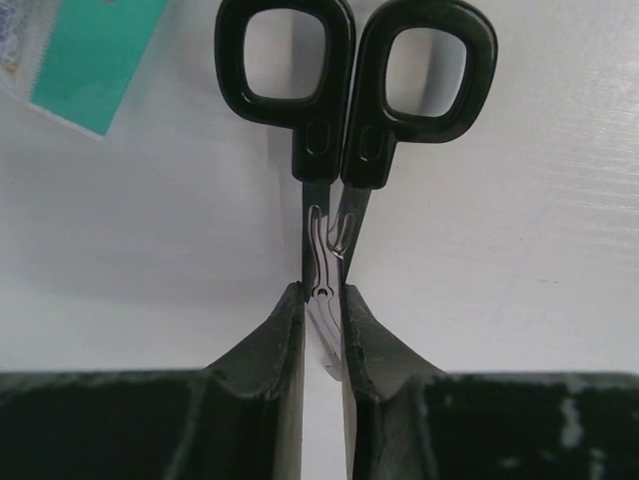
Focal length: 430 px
Does the spot at (564, 47) sit beyond the 2 in mark from the camera? Return a boolean.
True
For my depth test, please say which of the spot at (360, 112) and the spot at (358, 277) is the farther object.
spot at (358, 277)
The spot at (585, 130) is less than 8.3 in from camera, true? Return a boolean.
True
Of the two, the spot at (127, 260) and the spot at (241, 187), which one is farther back?
spot at (127, 260)
What's the camera's distance to the spot at (451, 277)? I need it in inches.
5.7
What's the length of the vector from the spot at (585, 130) to the spot at (451, 277)? I need it in inches.
2.3
